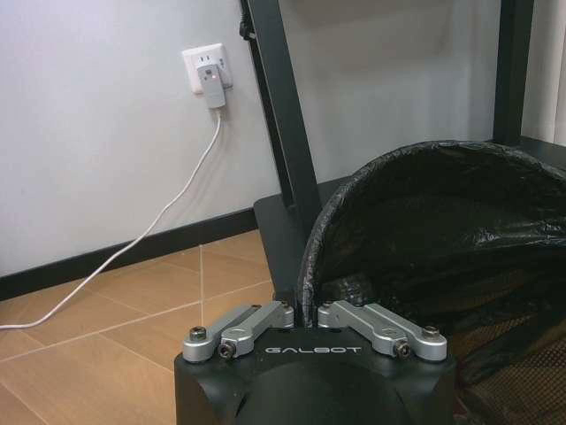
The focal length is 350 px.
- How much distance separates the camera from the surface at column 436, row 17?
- 31.1 in
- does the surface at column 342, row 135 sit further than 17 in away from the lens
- Yep
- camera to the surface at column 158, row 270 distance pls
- 32.0 in
